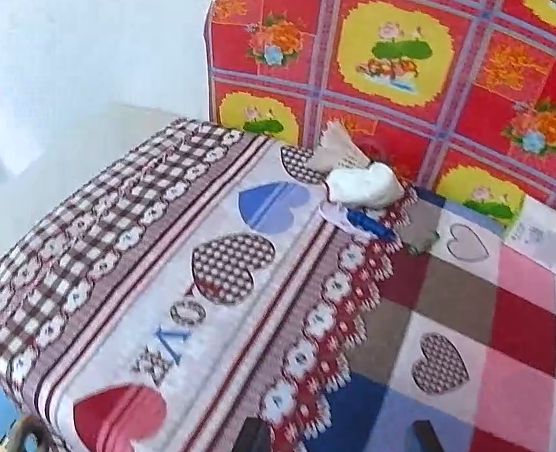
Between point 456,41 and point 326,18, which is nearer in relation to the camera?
point 456,41

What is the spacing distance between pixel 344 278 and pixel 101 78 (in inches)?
20.32

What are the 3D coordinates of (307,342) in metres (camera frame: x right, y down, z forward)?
(0.022, 0.089, 0.302)

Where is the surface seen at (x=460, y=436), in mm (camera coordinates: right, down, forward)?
(133, 149, 243)

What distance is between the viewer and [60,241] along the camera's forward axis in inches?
14.82

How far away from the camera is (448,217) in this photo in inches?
16.59

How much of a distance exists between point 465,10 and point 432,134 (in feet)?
0.481

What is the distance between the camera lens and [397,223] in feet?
1.340

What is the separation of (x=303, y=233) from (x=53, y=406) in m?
0.269

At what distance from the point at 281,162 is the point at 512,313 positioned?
300 millimetres

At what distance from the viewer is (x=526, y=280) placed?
0.363 metres

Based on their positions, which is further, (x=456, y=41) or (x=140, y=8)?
(x=140, y=8)

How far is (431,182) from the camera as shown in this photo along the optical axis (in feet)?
1.477

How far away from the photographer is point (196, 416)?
0.254 metres

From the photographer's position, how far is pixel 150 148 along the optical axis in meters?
0.498

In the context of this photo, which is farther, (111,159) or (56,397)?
(111,159)

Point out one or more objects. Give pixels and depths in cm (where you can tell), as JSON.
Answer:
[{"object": "cloth-covered table", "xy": [517, 338], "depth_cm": 31.0}, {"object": "crumpled white tissue", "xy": [362, 184], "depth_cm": 40.8}, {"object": "red floral cloth", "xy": [550, 8]}]

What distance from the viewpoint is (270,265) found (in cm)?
35.9
